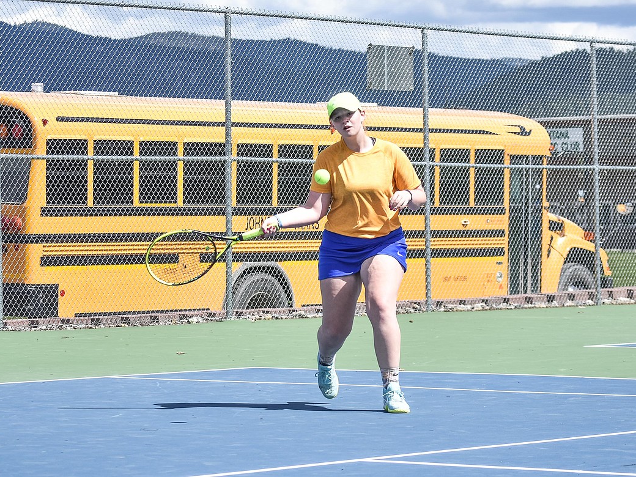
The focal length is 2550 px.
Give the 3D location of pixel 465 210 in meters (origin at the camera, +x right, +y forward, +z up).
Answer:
(1.99, 34.26, 0.37)

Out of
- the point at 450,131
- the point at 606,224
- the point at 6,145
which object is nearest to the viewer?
the point at 6,145

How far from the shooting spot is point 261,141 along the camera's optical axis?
3107cm

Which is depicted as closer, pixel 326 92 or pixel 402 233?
pixel 402 233

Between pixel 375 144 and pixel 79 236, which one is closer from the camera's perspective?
pixel 375 144

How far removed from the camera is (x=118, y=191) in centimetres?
2929

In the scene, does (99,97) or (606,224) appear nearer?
(99,97)

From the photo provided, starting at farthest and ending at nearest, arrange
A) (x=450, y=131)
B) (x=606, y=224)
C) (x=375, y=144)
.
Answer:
(x=606, y=224) → (x=450, y=131) → (x=375, y=144)

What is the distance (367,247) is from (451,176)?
1819 centimetres

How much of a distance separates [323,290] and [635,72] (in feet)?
73.2

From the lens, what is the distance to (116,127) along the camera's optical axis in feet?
96.3

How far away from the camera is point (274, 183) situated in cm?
3104

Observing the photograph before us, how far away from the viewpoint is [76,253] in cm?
2888

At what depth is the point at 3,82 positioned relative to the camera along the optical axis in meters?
28.9

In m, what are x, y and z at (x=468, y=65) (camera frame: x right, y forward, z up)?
(1.99, 33.56, 2.28)

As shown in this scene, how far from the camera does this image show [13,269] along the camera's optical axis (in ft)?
93.0

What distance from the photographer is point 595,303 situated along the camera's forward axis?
113 ft

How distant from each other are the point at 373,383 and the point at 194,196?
1197 cm

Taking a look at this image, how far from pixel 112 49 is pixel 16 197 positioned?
7.14 feet

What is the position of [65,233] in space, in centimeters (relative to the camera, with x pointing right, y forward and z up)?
(-285, 2881, 6)

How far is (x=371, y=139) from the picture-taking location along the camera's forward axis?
16.3 meters

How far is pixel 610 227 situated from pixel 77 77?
640 inches

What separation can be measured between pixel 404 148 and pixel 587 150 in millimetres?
3989
